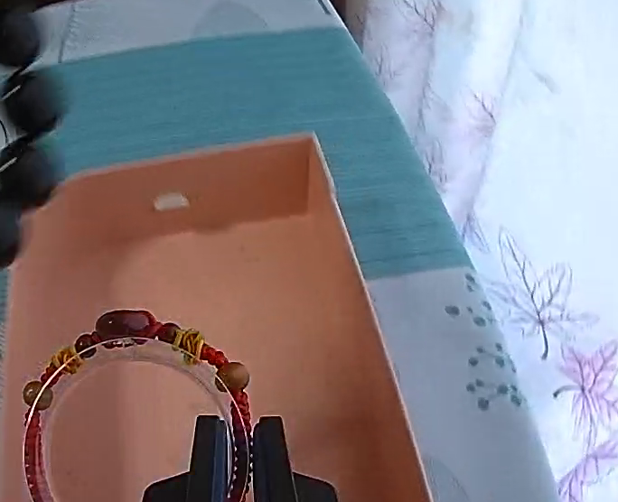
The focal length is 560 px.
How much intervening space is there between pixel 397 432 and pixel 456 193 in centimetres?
47.2

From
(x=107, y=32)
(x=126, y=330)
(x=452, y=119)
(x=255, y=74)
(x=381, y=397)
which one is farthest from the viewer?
(x=452, y=119)

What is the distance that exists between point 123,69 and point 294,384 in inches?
10.47

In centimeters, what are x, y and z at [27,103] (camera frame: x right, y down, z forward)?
(-5.1, -2.9, 9.1)

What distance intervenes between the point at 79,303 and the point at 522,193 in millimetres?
290

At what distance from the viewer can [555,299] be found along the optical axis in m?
0.38

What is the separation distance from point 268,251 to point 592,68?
0.20 m

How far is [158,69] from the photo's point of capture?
0.36 meters

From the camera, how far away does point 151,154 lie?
0.994 ft

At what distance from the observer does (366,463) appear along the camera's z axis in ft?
0.63

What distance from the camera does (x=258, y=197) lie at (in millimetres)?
256

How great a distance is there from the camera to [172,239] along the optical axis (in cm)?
25.7

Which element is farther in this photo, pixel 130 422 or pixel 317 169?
pixel 317 169

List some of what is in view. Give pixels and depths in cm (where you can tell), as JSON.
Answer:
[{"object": "open peach tray", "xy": [300, 258], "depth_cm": 25.5}, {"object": "red cord bracelet", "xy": [134, 393]}]

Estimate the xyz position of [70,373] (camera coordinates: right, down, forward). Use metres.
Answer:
(-0.057, 0.029, 0.123)

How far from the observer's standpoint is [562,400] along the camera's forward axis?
1.423ft

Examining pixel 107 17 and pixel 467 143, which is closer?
pixel 107 17

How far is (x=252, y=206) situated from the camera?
259 millimetres
